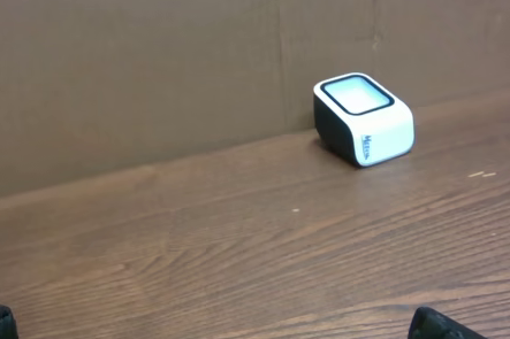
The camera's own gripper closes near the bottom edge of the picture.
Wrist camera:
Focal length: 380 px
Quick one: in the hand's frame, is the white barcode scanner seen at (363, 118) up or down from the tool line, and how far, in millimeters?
Move the gripper 47 mm down.
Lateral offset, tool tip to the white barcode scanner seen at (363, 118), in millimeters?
Approximately 193 mm to the right.
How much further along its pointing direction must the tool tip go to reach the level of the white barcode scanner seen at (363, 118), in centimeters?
It's 38.9 cm.
